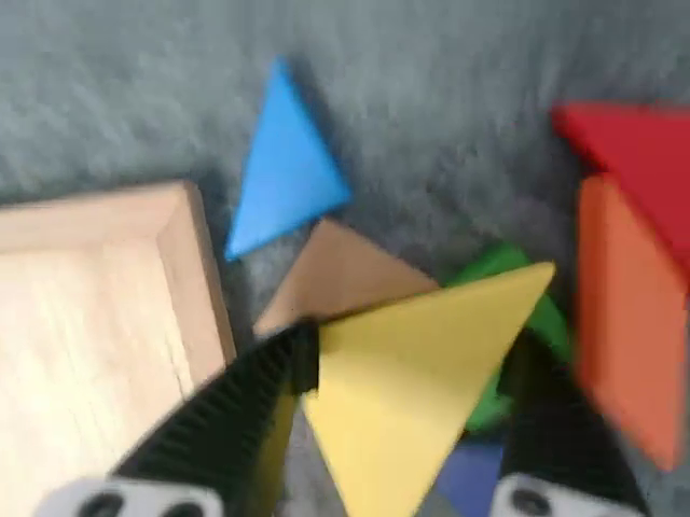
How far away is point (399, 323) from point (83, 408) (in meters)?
0.093

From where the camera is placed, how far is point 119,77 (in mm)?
117

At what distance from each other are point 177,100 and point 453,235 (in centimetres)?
7.5

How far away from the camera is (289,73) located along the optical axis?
0.375ft

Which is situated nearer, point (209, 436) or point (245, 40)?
point (209, 436)

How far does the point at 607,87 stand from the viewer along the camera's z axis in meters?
0.112

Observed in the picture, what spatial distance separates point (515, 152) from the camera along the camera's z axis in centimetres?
11.7

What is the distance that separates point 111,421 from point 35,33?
102 millimetres

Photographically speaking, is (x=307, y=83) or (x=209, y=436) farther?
(x=307, y=83)

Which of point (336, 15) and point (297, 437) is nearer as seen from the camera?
point (336, 15)

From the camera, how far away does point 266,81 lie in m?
0.115

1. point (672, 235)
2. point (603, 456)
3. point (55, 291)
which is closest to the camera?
point (603, 456)

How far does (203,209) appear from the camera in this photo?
0.399ft

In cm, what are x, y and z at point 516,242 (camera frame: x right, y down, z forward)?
(4.4, -0.2, 12.2)

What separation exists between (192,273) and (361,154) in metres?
0.050

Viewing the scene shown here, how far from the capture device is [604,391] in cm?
11.1

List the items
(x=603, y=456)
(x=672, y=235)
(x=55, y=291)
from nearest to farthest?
(x=603, y=456)
(x=672, y=235)
(x=55, y=291)

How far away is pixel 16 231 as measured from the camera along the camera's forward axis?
0.116 m

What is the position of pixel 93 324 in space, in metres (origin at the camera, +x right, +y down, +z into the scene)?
(-0.065, 0.019, 0.129)

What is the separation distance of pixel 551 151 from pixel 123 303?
0.113 meters

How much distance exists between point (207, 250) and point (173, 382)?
40 mm

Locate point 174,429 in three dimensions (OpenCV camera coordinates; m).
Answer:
(-0.030, 0.032, 0.088)

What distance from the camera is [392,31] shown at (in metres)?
0.111
